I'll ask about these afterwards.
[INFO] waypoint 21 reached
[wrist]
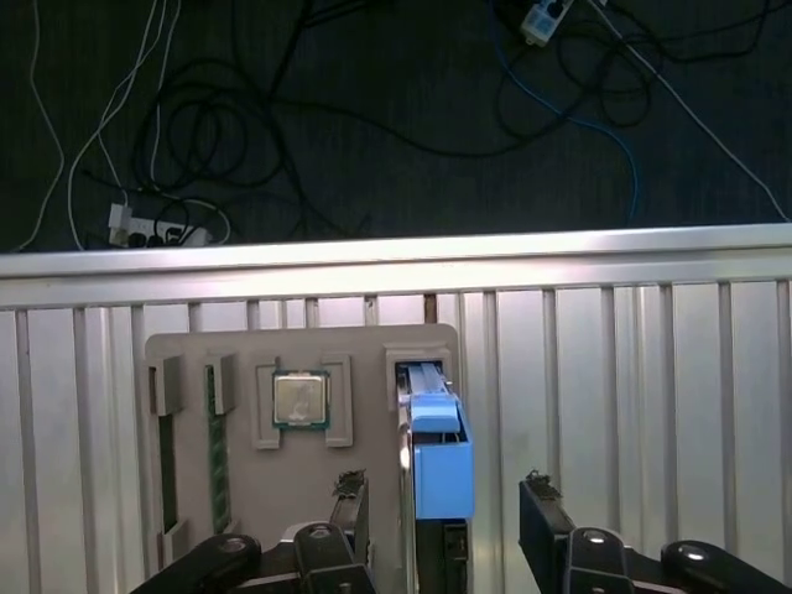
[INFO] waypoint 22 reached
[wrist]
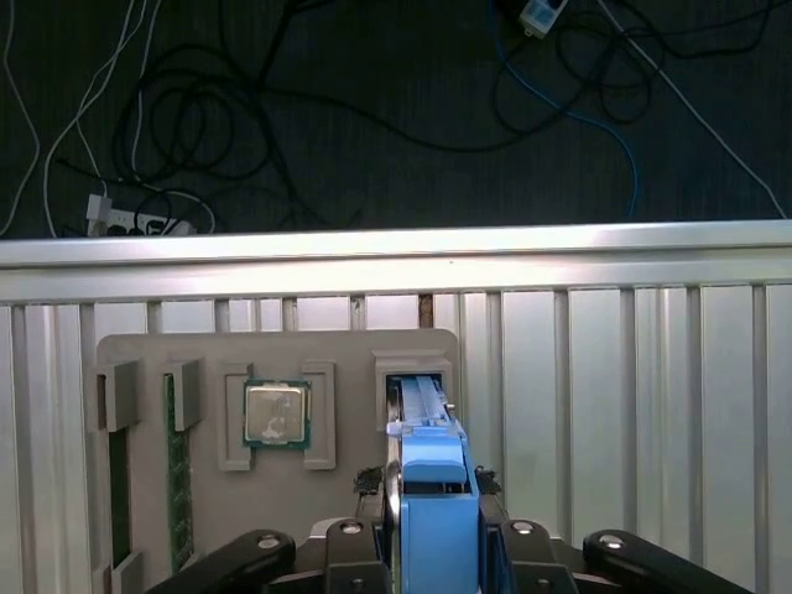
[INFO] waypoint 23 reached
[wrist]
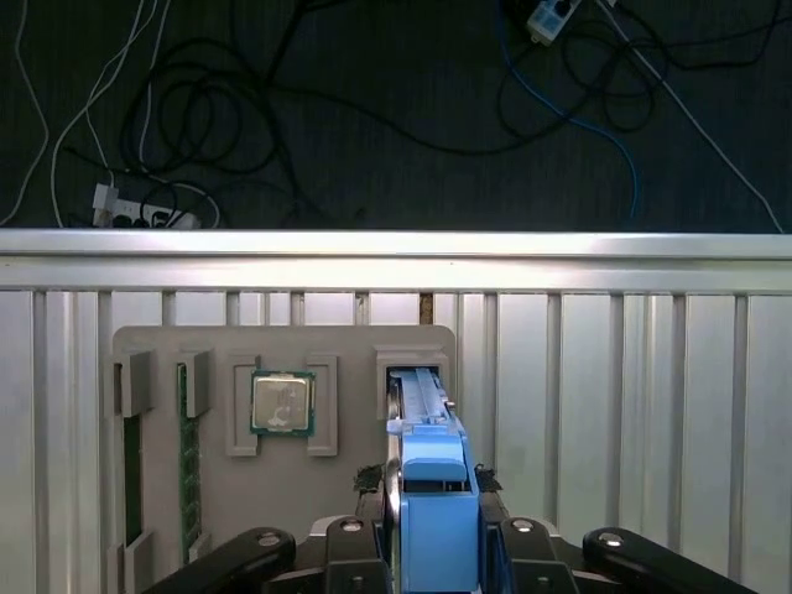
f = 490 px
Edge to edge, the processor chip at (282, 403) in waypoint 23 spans 35 mm.
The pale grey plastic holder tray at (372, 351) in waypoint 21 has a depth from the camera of 320 mm.
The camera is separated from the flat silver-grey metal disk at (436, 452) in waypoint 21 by 170 mm.
